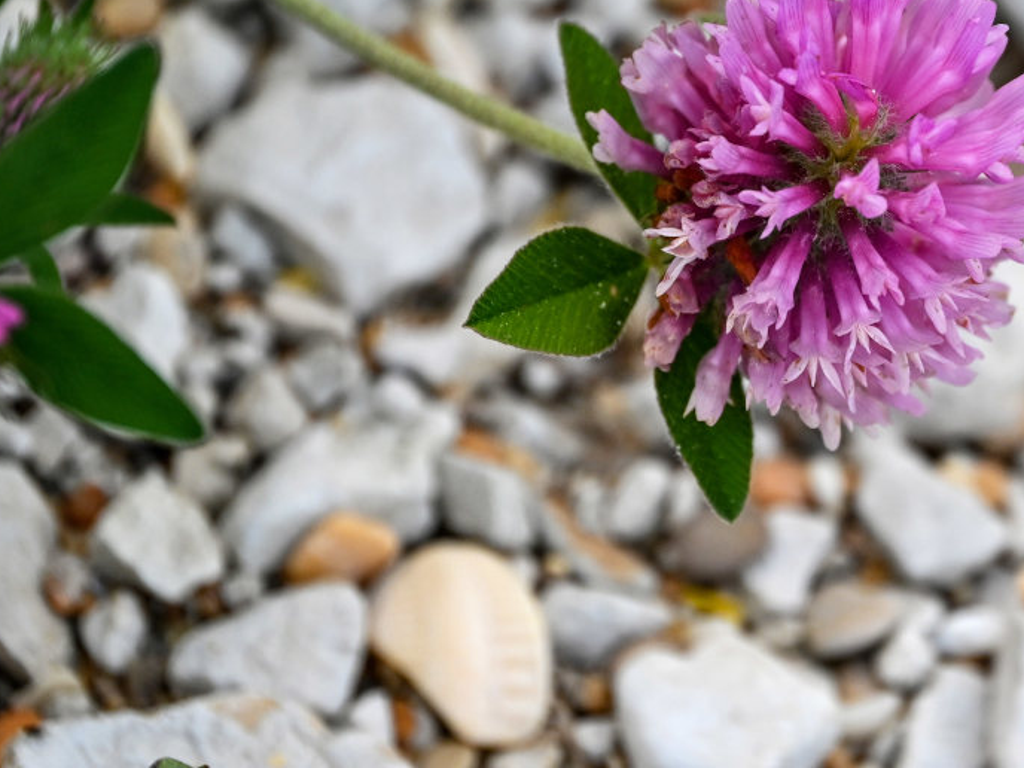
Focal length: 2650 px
i need the depth for the clover flower head near [832, 186]
=> 16.0 cm
Estimate the real-world distance between the tan pebble near [468, 642] and the green trifoliate leaf near [561, 295].
=> 3.8 cm
What's the additional depth of the tan pebble near [468, 642] compared with the green trifoliate leaf near [561, 295]?
=> 2.7 cm
Depth estimate for point [907, 176], please.
=> 16.1 cm
Give an estimate of the distance between point [907, 176] and the clover flower head near [832, 186].
=> 0.5 cm
For this image, determine the depth of point [773, 365].
=> 16.1 cm
Find the distance between point [55, 502] and the camera.
=> 19.3 cm
Find the distance between point [368, 546] and the camera.
=> 19.5 cm
